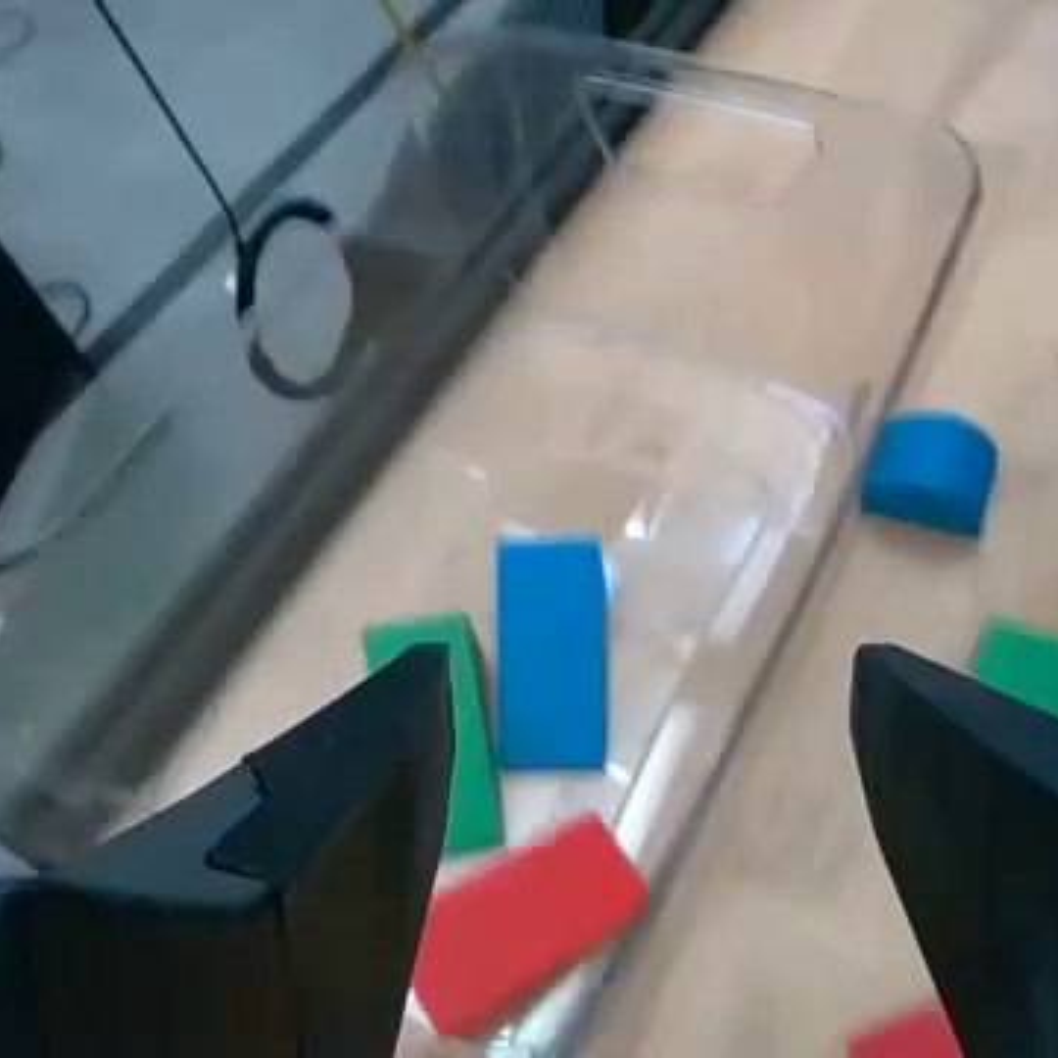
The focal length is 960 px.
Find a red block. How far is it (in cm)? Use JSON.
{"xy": [530, 912], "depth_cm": 24.0}
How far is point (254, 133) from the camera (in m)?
1.858
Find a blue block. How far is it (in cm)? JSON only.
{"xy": [553, 648], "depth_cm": 26.8}
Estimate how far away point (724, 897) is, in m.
0.246
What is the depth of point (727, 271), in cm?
36.5
